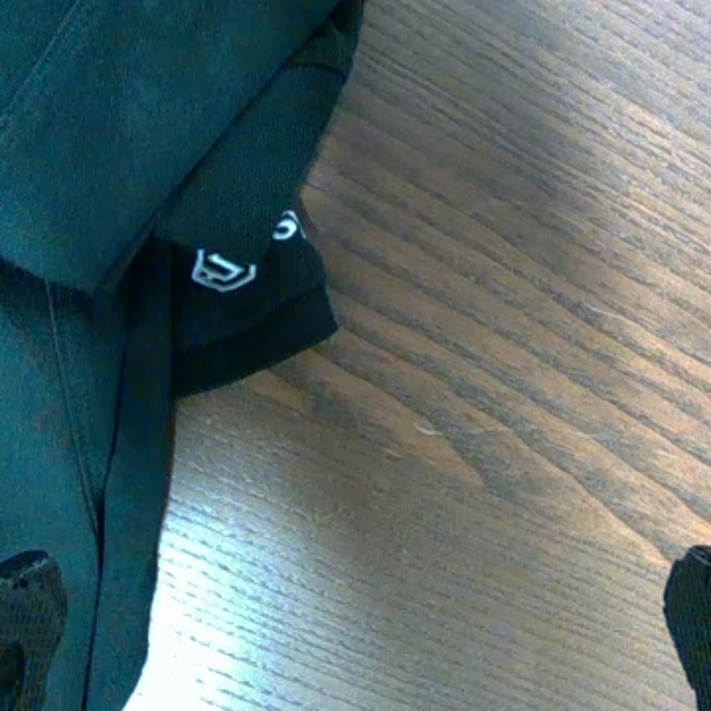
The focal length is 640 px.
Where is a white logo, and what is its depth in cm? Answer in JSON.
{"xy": [220, 275], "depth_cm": 17.7}
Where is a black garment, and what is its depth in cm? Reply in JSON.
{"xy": [28, 259], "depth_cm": 15.1}
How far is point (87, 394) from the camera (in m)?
0.162
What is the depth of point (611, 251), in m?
0.215
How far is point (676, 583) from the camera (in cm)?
9.4
